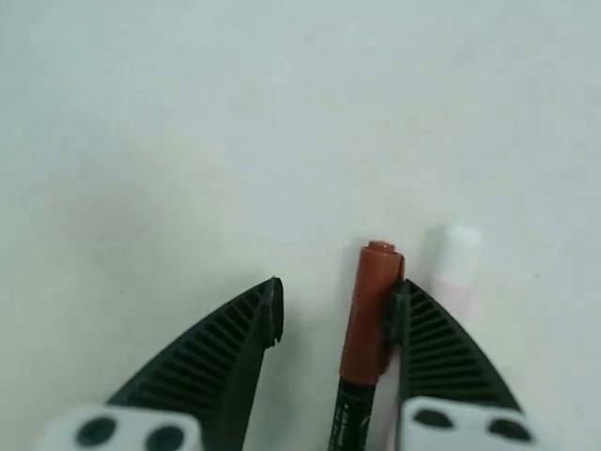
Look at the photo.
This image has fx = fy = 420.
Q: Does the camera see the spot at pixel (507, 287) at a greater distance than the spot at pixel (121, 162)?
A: No.
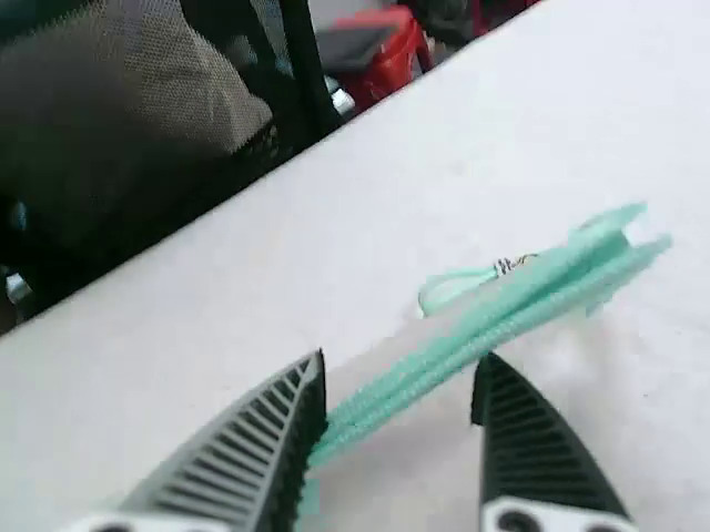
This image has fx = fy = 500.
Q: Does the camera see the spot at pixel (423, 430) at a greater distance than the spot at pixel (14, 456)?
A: No.
